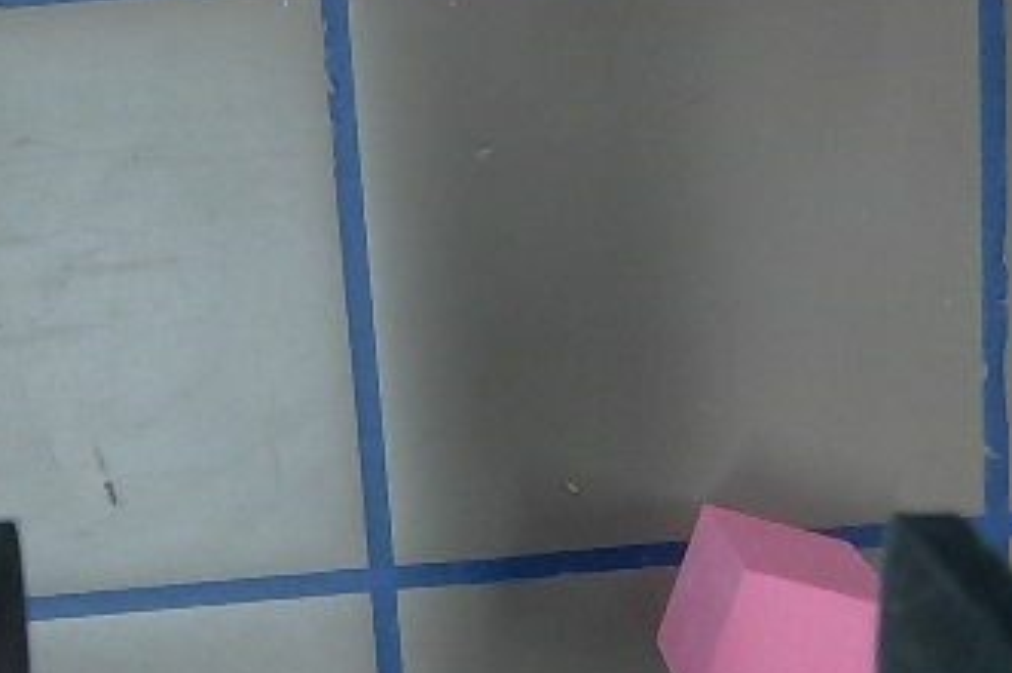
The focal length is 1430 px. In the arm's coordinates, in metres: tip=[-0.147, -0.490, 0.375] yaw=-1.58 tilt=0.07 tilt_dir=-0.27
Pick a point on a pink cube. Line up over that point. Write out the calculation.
Pink cube: at (775, 607)
Going straight down, the gripper lands at: (387, 157)
Gap right in the picture: about 0.129 m
Gap up in the picture: about -0.152 m
Picture right, in the arm's axes = (cos(yaw), sin(yaw)) = (cos(-1.58), sin(-1.58)) = (-0.009, -1.000)
Picture up, in the arm's axes = (-sin(yaw), cos(yaw)) = (1.000, -0.009)
Move = gap right * picture right + gap up * picture up = 0.129 * (-0.009, -1.000) + (-0.152) * (1.000, -0.009) = (-0.153, -0.128) m
New position = tip + move = (-0.147, -0.490) + (-0.153, -0.128) = (-0.300, -0.618) m
Length of the move = sqrt((-0.153)^2 + (-0.128)^2) = 0.199 m
Already lined up (within 0.02 m)? 0.199 >= 0.02, so no
